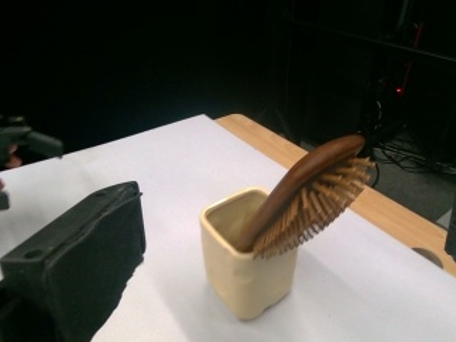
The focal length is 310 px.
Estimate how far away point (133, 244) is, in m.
0.081
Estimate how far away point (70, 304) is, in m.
0.061
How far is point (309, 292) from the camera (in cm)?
35.9
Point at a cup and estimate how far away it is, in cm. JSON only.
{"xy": [251, 281], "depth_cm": 28.5}
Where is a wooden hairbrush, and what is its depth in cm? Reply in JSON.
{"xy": [319, 188], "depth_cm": 21.1}
